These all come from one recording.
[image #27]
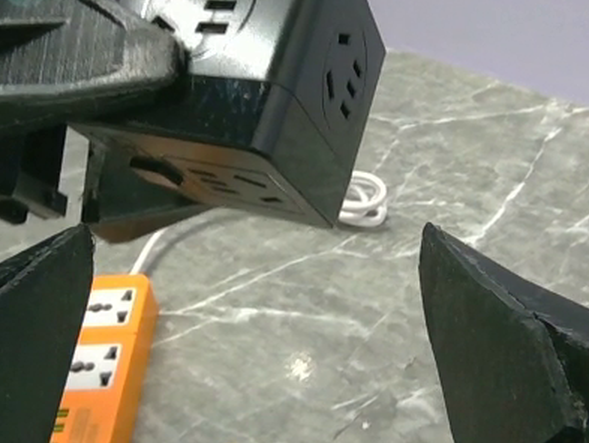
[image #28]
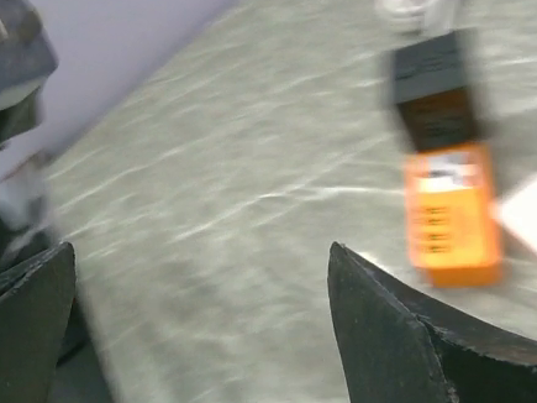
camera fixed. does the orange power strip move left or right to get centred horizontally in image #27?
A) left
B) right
B) right
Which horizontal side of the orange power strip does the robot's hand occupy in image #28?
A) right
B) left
B) left
